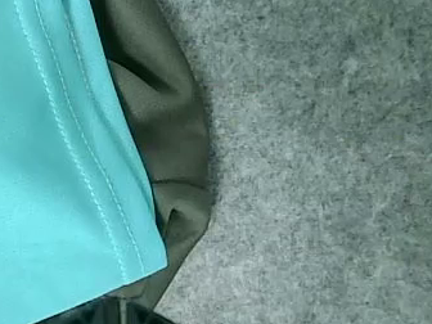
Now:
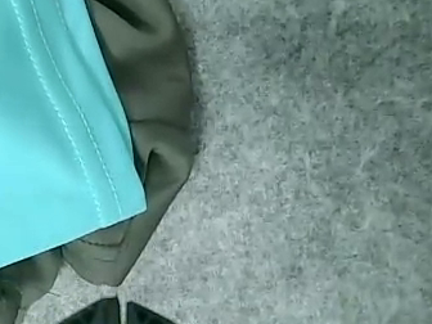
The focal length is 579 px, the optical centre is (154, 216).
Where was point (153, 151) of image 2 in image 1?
[174, 209]
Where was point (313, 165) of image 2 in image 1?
[325, 216]
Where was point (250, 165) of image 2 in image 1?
[264, 216]
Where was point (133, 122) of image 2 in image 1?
[154, 183]
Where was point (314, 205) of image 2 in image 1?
[327, 254]
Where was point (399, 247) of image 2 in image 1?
[410, 295]
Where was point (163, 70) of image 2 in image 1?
[182, 128]
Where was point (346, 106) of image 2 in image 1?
[358, 159]
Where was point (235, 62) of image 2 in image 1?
[251, 118]
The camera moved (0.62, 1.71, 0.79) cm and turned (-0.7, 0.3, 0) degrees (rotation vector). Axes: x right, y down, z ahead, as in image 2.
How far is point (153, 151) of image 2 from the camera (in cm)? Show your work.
Same point in image 1: (174, 209)
Lens distortion: small
With the camera's turn undone = (174, 209) rotated by (0.7, -0.3, 0) degrees = (171, 202)
Disparity in y = 202 − 151 = 51 px
Pixels from centre = 202 − 216 = -14 px
Depth = (focal length × move down − pixels from centre × move ahead) ÷ disparity = (579 × 1.71 − (-14) × 0.79) ÷ 51 = (990.09 − (-11.06)) ÷ 51 = 1001.15 ÷ 51 = 19.6 cm
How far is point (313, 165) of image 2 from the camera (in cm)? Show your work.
Same point in image 1: (325, 216)
Lens distortion: small
With the camera's turn undone = (325, 216) rotated by (0.7, -0.3, 0) degrees = (322, 209)
Disparity in y = 209 − 165 = 44 px
Pixels from centre = 209 − 216 = -7 px
Depth = (focal length × move down − pixels from centre × move ahead) ÷ disparity = (579 × 1.71 − (-7) × 0.79) ÷ 44 = (990.09 − (-5.53)) ÷ 44 = 995.62 ÷ 44 = 22.6 cm
